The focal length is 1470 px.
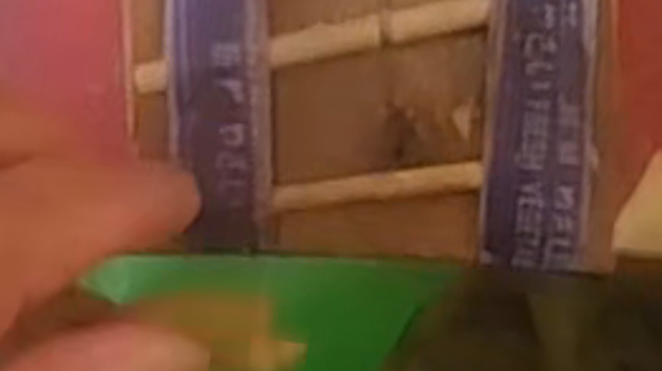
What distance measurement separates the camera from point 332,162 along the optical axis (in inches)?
10.35

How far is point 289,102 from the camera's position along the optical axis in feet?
0.865

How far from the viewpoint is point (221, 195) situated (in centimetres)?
26.1

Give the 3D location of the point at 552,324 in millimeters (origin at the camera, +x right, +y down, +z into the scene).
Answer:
(83, 52, 553)

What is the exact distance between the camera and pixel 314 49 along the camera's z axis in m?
0.259

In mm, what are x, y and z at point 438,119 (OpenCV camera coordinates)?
(19, -12, 262)

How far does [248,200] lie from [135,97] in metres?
0.028

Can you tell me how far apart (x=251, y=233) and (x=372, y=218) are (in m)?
0.022

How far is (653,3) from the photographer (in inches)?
10.78

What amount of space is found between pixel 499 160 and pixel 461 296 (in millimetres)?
313

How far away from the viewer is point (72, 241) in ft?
0.688

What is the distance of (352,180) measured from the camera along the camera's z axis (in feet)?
0.846

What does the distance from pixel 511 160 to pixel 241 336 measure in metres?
0.063

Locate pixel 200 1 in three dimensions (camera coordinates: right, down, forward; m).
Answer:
(-0.023, -0.032, 0.262)

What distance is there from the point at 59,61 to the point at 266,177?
0.184 ft

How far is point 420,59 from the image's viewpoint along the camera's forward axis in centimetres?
26.2

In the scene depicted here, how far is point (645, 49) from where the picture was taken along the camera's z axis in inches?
10.82
